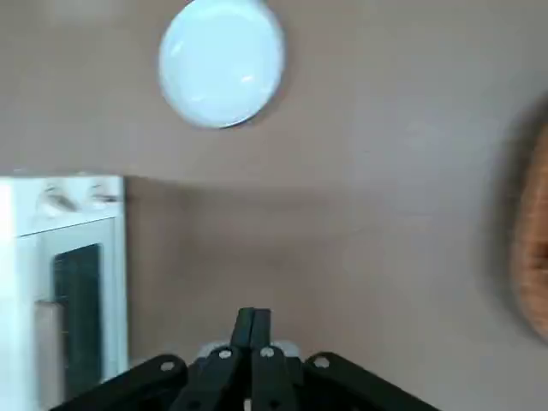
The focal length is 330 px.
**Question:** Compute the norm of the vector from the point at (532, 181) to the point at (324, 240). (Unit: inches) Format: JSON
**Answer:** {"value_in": 10.3}

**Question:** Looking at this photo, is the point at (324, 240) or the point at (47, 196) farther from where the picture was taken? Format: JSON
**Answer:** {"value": "point at (324, 240)"}

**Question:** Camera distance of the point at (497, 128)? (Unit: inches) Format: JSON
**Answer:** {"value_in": 15.8}

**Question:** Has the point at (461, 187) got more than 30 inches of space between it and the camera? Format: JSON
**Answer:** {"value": false}

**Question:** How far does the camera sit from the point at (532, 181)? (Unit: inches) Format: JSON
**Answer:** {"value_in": 15.4}

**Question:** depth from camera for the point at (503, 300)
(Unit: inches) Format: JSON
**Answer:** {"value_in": 16.5}

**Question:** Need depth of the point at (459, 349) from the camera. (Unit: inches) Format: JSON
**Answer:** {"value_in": 17.4}

